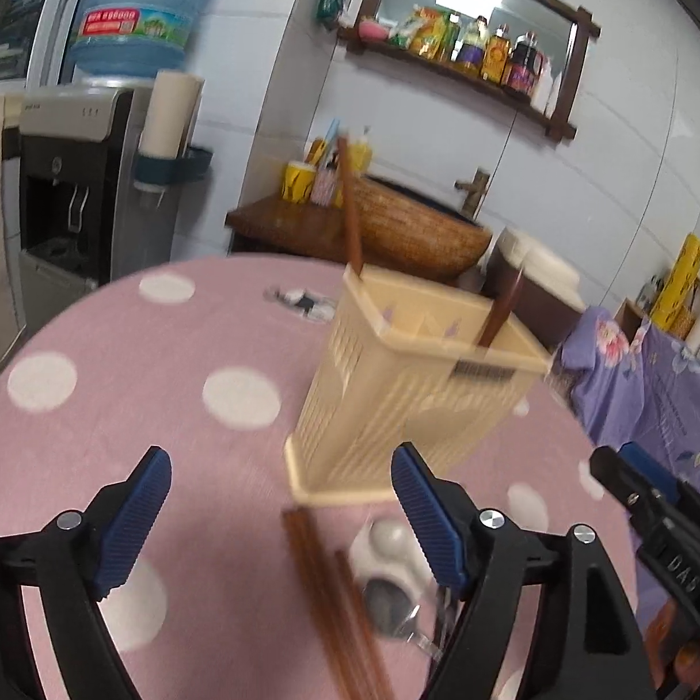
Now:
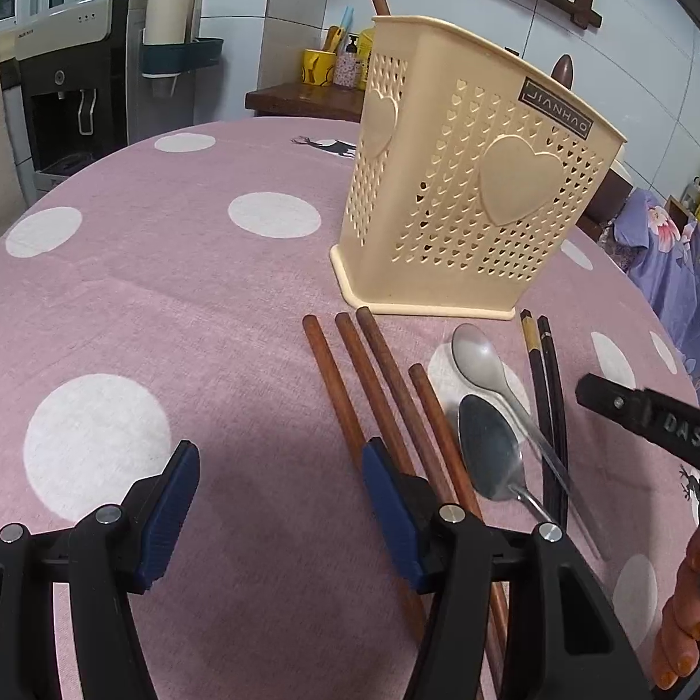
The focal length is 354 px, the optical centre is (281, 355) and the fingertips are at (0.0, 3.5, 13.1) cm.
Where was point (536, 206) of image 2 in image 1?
[455, 434]
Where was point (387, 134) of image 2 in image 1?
[336, 395]
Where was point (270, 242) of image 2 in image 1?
[236, 435]
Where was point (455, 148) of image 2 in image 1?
[390, 413]
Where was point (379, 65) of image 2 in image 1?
[340, 332]
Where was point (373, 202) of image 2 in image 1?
[320, 437]
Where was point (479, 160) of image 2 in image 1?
[408, 417]
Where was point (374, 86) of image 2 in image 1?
[332, 349]
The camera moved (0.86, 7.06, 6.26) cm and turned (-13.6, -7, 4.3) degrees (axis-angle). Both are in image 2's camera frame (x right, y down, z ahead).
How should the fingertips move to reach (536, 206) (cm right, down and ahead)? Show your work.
In image 1: (455, 434)
Lens distortion: too large to triangulate
Depth ≈ 13.6 cm
Right of the camera ≈ 13.3 cm
Down from the camera ≈ -7.7 cm
Offset = (right, down, depth) - fingertips = (13.3, -7.7, 13.6) - (0.0, 3.5, 13.1) = (13.3, -11.2, 0.5) cm
Between the fingers? no
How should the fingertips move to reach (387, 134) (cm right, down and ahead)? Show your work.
In image 1: (336, 395)
Lens distortion: too large to triangulate
Depth ≈ 12.7 cm
Right of the camera ≈ 4.6 cm
Down from the camera ≈ -9.6 cm
Offset = (right, down, depth) - fingertips = (4.6, -9.6, 12.7) - (0.0, 3.5, 13.1) = (4.6, -13.1, -0.4) cm
Between the fingers? no
